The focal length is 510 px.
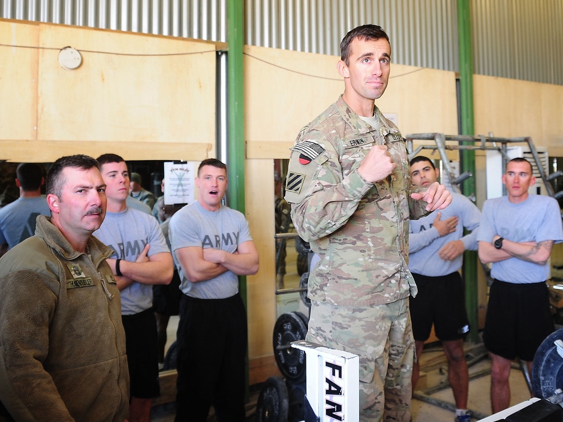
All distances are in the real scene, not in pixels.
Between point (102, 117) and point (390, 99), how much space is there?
8.75 feet

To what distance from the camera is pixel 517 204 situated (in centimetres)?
350

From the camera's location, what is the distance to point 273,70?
426 centimetres

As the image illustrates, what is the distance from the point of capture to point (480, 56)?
5.51 meters

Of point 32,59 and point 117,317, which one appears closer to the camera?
point 117,317

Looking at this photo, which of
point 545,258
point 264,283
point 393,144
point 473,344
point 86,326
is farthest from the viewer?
point 473,344

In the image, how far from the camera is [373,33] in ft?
6.27

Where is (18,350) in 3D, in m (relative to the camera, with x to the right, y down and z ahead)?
(-0.76, 0.41, 1.47)

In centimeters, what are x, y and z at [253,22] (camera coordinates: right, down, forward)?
(-23, -154, 418)

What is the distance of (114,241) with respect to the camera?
2.86 m

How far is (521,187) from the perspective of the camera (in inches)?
135

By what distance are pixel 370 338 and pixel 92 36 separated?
288cm

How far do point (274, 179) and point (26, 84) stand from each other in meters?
1.94

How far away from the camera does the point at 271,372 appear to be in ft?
13.8

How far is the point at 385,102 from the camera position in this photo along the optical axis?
4.86 metres

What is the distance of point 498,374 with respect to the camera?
335cm

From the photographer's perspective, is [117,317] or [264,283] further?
[264,283]

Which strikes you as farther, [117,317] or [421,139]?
[421,139]

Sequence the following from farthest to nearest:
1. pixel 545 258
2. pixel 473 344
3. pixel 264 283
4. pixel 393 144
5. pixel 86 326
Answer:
pixel 473 344 > pixel 264 283 > pixel 545 258 > pixel 393 144 > pixel 86 326

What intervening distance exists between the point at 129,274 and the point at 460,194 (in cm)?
263

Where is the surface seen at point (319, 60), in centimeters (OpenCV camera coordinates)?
(33, -132, 449)

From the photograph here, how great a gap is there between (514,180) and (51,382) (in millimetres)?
3038

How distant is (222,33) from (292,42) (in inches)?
26.1
